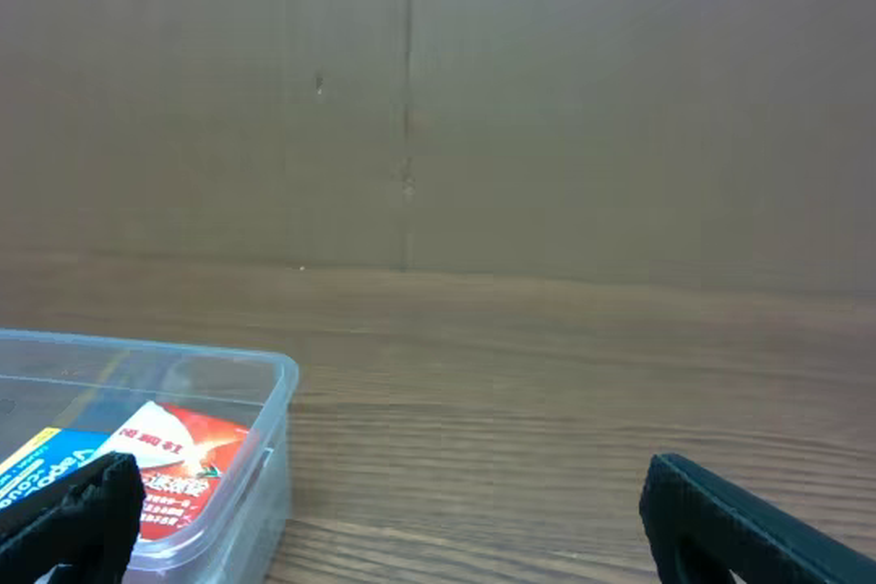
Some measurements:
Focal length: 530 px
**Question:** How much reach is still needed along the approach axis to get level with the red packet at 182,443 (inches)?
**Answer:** 5.4

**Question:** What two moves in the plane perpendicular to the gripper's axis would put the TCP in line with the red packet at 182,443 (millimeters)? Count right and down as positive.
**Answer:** [-103, 109]

